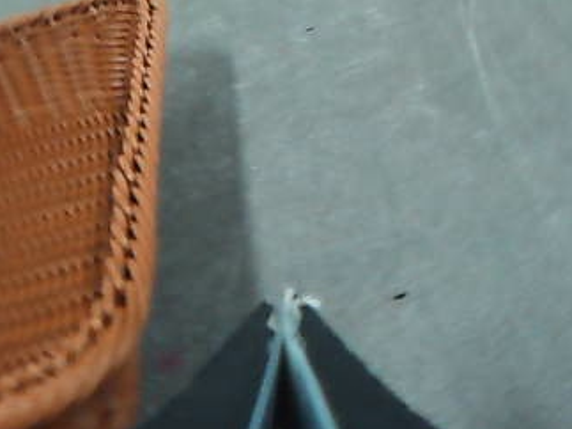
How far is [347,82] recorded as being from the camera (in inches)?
16.46

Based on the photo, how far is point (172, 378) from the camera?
0.951ft

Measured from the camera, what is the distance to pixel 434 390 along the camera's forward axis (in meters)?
0.26

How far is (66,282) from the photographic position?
0.33 metres

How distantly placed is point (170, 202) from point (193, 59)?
14.4cm

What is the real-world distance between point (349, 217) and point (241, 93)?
13.5cm

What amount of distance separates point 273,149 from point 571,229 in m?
0.15

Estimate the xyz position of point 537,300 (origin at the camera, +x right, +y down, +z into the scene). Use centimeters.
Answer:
(8.6, 2.9, 27.5)

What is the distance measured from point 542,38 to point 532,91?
0.158 feet

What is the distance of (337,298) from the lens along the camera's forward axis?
30.0 cm

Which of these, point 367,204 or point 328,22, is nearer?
point 367,204

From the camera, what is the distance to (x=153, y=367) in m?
0.30

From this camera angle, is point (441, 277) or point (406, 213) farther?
point (406, 213)

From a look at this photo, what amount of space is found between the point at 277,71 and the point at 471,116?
4.97 inches

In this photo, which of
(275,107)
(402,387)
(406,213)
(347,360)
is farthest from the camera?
(275,107)

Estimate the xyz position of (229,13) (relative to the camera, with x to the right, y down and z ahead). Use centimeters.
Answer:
(-3.8, -13.5, 53.0)

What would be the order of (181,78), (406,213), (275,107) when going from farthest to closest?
(181,78) → (275,107) → (406,213)

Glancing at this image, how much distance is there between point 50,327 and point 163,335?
1.74 inches

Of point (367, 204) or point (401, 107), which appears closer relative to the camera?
point (367, 204)

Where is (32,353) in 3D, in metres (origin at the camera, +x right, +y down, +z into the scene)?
(-0.094, 0.051, 0.301)

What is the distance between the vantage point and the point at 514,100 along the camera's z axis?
368 millimetres

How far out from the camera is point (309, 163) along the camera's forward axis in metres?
0.37

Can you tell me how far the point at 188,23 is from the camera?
533 millimetres
